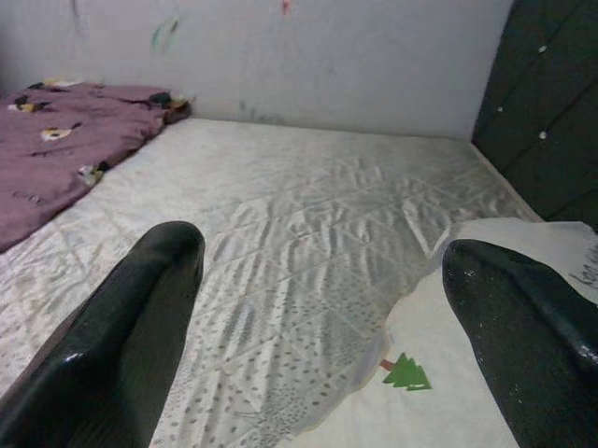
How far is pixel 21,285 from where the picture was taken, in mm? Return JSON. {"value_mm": 621}
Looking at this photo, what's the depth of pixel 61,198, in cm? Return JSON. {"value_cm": 83.3}
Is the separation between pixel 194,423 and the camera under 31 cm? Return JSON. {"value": false}
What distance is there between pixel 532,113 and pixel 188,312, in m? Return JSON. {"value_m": 1.108}
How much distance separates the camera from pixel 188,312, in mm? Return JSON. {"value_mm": 94}
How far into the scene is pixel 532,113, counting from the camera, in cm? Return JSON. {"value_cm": 96.5}
